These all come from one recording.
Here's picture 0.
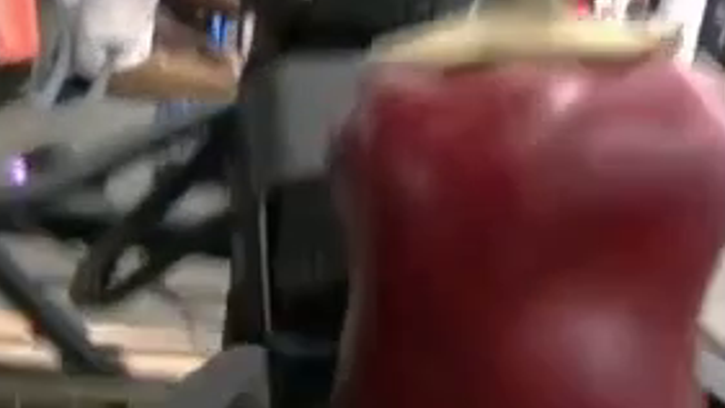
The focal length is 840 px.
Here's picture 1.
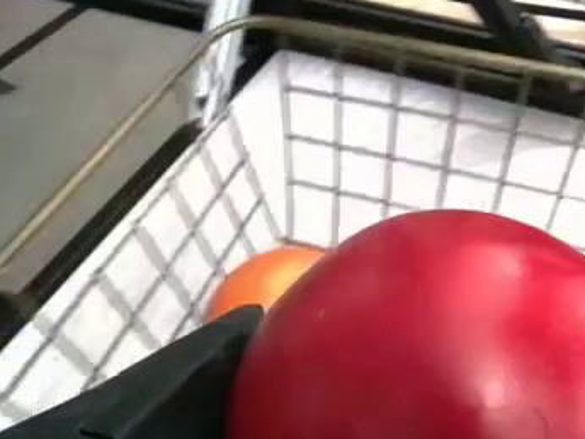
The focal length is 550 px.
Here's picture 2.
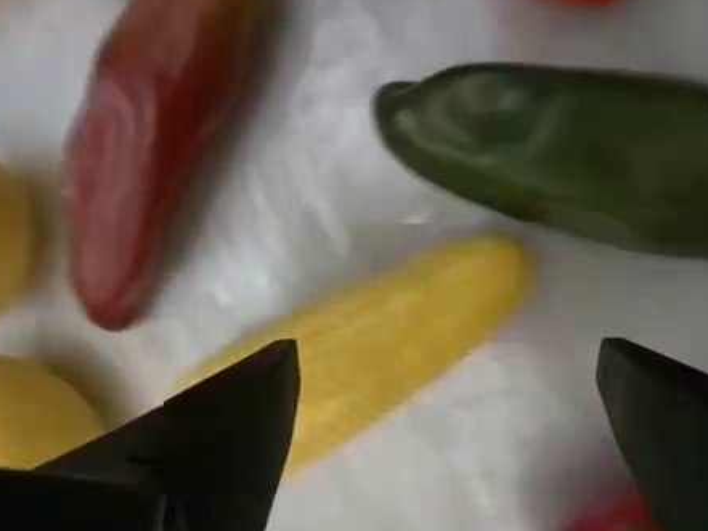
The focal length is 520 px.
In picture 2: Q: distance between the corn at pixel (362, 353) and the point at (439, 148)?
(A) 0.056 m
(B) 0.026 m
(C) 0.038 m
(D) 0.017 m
(A)
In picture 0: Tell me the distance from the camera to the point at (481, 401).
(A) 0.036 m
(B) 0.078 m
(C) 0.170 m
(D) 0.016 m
(B)
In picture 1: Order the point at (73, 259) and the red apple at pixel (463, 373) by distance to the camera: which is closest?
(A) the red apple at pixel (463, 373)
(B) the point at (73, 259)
(A)
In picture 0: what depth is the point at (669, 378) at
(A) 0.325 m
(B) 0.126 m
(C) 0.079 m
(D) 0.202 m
(C)
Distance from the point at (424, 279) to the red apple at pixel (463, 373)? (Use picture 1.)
0.013 m.
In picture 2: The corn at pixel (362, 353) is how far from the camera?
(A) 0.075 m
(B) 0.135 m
(B)
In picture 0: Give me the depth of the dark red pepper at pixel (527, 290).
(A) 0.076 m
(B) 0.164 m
(A)
